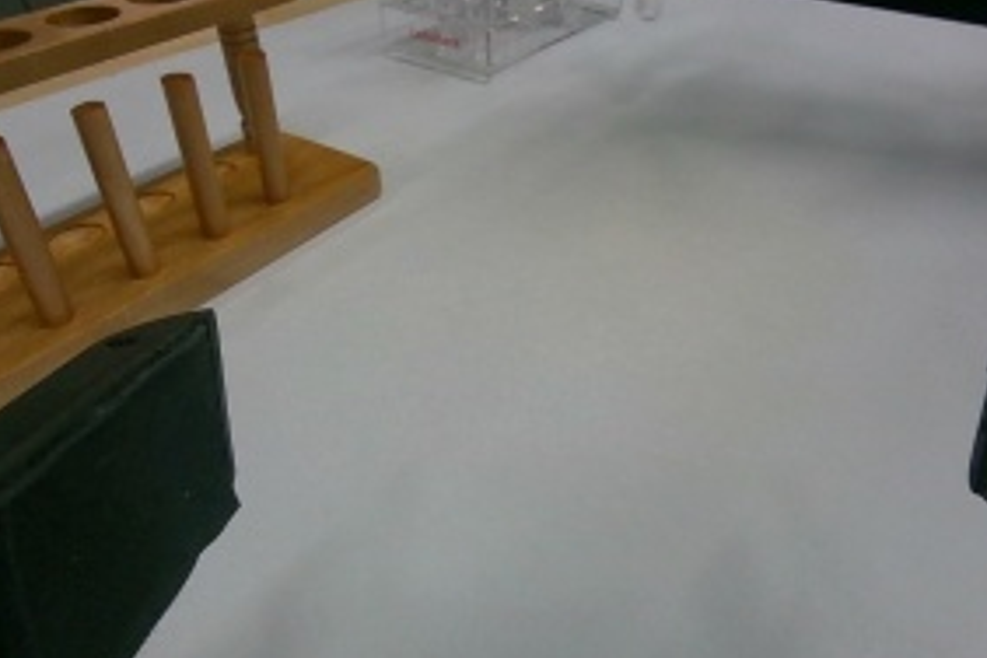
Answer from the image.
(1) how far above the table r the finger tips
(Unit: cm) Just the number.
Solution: 8.7
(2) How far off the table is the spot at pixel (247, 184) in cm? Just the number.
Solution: 1.5
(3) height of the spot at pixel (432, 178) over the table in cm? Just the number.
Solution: 0.0
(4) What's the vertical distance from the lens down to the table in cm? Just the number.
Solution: 16.2
